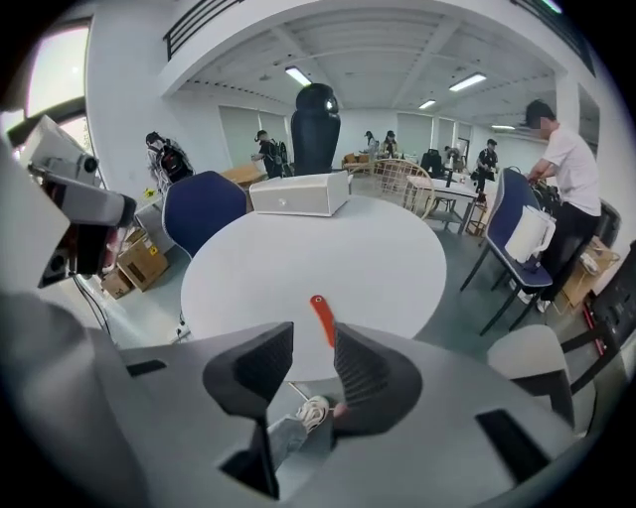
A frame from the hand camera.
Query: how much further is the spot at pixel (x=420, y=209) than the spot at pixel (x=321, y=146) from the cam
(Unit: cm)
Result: 68.4
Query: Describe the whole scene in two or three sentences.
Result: A fisheye view shows a bright, white-walled room with a round white table in the foreground, holding a white box and a slim orange-red item. Dark gripper jaws reach in from the bottom, and blue chairs stand on either side of the table. Several people are around the room, including one in a white T-shirt and dark cap at the right.
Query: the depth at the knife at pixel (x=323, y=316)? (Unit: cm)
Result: 14.3
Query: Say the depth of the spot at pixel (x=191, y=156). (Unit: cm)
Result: 196.0
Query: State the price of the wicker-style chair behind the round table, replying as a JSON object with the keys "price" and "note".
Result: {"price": null, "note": "The price can't be told from the photo."}
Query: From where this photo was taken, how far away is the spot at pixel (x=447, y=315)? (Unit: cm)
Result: 72.1
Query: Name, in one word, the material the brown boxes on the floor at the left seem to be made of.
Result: Cardboard
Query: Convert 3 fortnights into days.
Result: Three fortnights is 42 days.
